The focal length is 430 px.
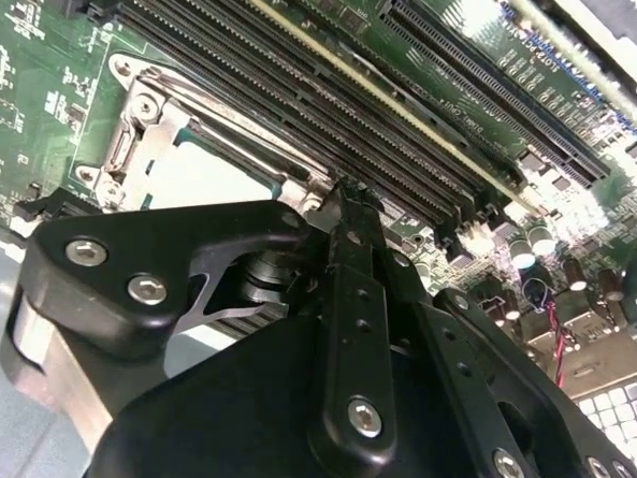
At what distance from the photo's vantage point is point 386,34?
12.4cm

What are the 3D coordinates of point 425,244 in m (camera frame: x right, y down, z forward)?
(0.045, 0.002, 0.178)

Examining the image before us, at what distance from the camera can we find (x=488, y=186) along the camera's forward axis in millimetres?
149

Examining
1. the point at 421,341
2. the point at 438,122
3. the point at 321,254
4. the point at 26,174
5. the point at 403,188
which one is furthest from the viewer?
the point at 26,174

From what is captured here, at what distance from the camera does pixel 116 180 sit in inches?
6.67

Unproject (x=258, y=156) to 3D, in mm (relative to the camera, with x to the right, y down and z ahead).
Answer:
(-22, -30, 155)

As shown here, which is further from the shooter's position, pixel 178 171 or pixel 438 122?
pixel 178 171

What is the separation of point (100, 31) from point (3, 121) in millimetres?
64

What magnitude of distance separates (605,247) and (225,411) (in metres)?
0.17

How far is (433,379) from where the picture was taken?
0.08 m

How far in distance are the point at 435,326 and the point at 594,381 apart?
0.12 metres

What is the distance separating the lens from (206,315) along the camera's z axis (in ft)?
0.33

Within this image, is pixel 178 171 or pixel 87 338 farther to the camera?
pixel 178 171

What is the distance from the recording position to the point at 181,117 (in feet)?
0.48

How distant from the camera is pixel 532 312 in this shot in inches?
7.59

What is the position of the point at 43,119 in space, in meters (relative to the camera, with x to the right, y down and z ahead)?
(-0.105, -0.046, 0.161)

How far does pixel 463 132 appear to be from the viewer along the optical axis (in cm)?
14.1

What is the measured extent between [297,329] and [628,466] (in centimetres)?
6.8

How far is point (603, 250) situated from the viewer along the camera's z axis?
0.544 feet

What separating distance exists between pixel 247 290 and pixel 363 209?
5.1 cm

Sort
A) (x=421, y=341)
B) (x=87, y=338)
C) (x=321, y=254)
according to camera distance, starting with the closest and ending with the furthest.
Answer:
(x=87, y=338) → (x=421, y=341) → (x=321, y=254)

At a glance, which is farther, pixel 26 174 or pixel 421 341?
pixel 26 174

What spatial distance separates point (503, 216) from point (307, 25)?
0.09m
